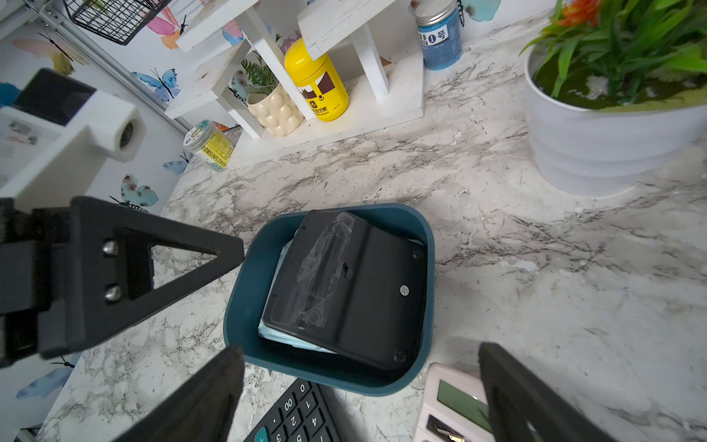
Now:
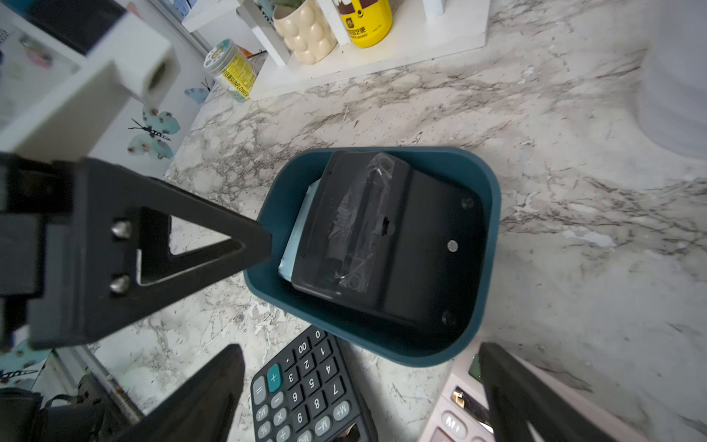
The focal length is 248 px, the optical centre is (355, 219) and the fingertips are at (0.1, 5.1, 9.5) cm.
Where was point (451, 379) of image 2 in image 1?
[424, 408]
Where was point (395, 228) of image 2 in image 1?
[353, 274]
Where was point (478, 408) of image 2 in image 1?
[449, 432]
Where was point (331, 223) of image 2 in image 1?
[300, 269]
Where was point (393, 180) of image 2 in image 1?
[352, 233]
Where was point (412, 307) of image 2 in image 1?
[377, 349]
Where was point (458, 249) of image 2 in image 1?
[409, 292]
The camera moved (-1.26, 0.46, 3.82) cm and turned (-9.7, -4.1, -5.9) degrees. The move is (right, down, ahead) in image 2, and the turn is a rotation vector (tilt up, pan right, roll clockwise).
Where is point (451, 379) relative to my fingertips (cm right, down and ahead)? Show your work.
Match in image 1: (424, 408)
Lens distortion: small
With the camera's turn undone = (424, 408) rotated by (9.7, 4.1, 5.9) degrees = (419, 358)
Disparity in x = 419 − 451 = -32 px
Pixels from centre = 419 − 355 = 64 px
Depth = (focal length × move right − pixels from centre × move ahead) / disparity = (248 × (-1.26) − 64 × 3.82) / (-32) = (-312.48 − 244.48) / (-32) = -556.96 / (-32) = 17.4 cm
Right of the camera ≈ 6.8 cm
Down from the camera ≈ 10.5 cm
From the fingertips = (right, down, depth) − fingertips = (6.8, 10.5, 17.4) − (0.1, 5.1, 9.5) = (6.7, 5.4, 7.9) cm
Would the fingertips close on that exact spot? no
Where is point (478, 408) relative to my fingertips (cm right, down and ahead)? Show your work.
Match in image 1: (449, 432)
Lens distortion: small
With the camera's turn undone = (449, 432) rotated by (9.7, 4.1, 5.9) degrees = (439, 380)
Disparity in x = 439 − 478 = -39 px
Pixels from centre = 439 − 355 = 84 px
Depth = (focal length × move right − pixels from centre × move ahead) / disparity = (248 × (-1.26) − 84 × 3.82) / (-39) = (-312.48 − 320.88) / (-39) = -633.36 / (-39) = 16.2 cm
Right of the camera ≈ 8.1 cm
Down from the camera ≈ 11.6 cm
From the fingertips = (right, down, depth) − fingertips = (8.1, 11.6, 16.2) − (0.1, 5.1, 9.5) = (8.0, 6.5, 6.7) cm
Would the fingertips close on that exact spot? no
